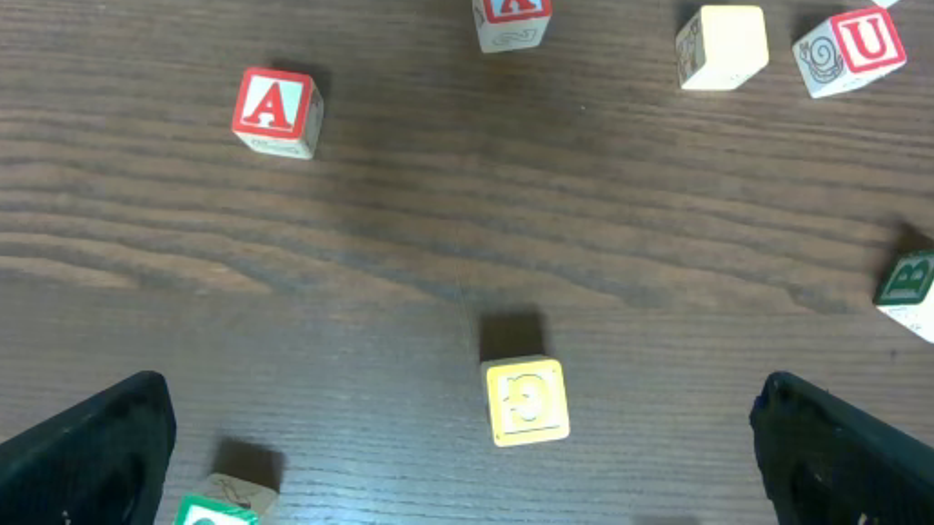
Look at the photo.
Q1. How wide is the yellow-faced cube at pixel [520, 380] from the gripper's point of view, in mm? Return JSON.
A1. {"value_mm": 30}

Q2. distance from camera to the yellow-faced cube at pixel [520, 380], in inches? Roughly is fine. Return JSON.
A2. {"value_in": 9}

